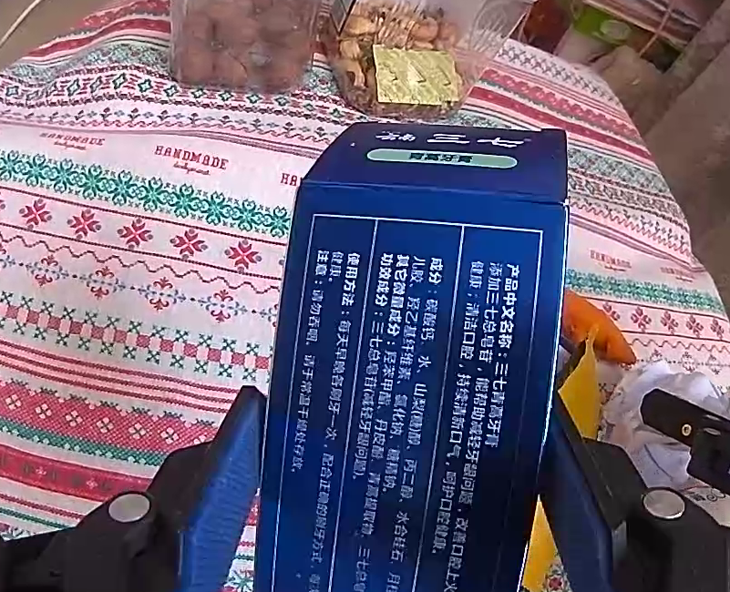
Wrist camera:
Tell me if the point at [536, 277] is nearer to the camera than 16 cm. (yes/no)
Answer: Yes
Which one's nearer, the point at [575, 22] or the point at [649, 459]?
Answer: The point at [649, 459]
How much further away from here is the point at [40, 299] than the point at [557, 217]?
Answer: 13.2 cm
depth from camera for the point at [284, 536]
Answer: 11.0 cm
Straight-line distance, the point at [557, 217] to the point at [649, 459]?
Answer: 20.4 cm
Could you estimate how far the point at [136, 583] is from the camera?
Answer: 6.6 cm
